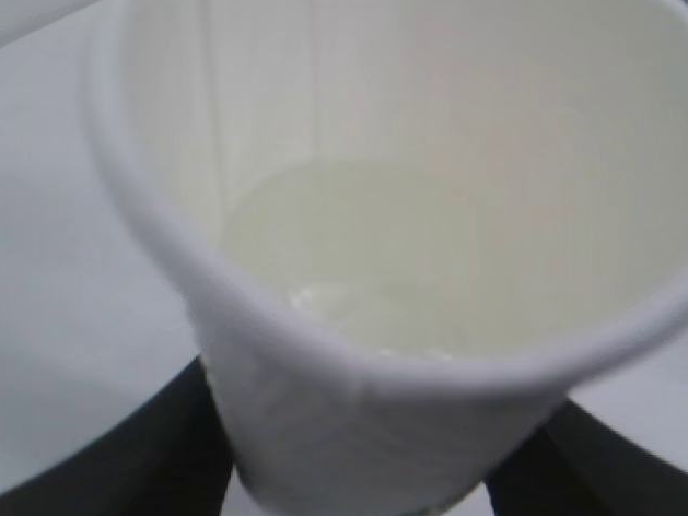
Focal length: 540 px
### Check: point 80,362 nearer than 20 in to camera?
Yep.

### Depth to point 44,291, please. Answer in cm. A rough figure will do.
Somewhere near 25 cm.

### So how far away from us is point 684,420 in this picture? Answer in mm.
It's 224 mm away.

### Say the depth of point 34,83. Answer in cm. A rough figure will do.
I'd estimate 39 cm.

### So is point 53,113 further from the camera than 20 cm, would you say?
Yep.

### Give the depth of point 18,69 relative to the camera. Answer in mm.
Its depth is about 405 mm.

